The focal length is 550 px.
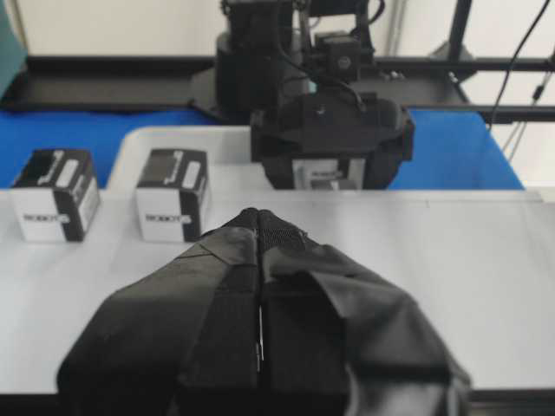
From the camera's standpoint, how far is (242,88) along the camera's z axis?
743mm

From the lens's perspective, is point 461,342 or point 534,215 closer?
point 461,342

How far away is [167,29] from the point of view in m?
1.511

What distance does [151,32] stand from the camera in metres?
1.515

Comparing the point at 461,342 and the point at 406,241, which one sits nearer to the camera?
the point at 461,342

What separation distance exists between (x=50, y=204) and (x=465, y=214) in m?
0.346

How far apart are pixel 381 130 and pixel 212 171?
262 millimetres

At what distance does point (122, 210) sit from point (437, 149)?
1.364 feet

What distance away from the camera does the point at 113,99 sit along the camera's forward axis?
807 millimetres

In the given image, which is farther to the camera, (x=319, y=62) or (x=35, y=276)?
(x=319, y=62)

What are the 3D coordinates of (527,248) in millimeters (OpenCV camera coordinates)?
(213, 36, 450)

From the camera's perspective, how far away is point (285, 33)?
0.715 m

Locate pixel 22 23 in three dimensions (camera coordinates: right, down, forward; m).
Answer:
(-0.661, -0.488, 1.481)

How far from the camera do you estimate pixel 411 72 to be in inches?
35.86

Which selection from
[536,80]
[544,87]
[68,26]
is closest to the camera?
[544,87]

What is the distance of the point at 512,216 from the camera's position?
48.4 cm

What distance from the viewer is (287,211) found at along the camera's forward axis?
0.488 meters

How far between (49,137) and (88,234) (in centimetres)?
31.6

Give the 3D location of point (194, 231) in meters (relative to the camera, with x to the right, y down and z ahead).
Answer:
(-0.058, 0.022, 0.441)

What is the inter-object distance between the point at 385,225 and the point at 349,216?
0.032 meters

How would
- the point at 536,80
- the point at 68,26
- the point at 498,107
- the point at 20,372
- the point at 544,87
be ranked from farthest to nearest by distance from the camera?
1. the point at 536,80
2. the point at 68,26
3. the point at 544,87
4. the point at 498,107
5. the point at 20,372

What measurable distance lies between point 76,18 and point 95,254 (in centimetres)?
123.8

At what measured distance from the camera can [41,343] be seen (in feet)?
1.219
